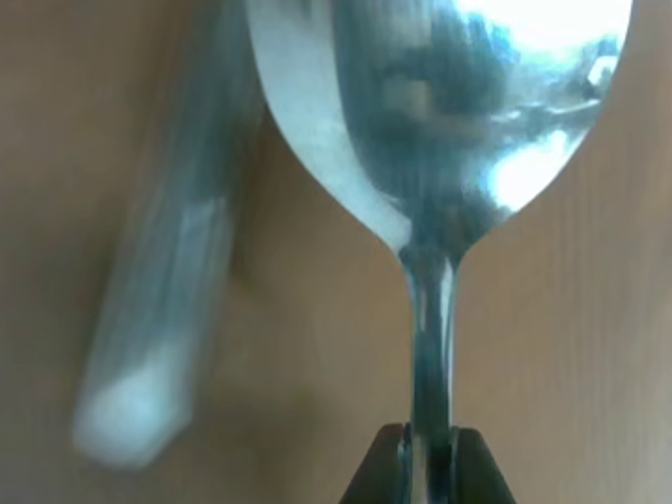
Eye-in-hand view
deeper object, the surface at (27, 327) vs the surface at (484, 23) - the surface at (27, 327)
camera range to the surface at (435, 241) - 80 mm
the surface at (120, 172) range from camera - 135 mm
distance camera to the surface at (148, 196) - 136 mm
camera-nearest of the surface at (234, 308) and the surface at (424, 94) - the surface at (424, 94)
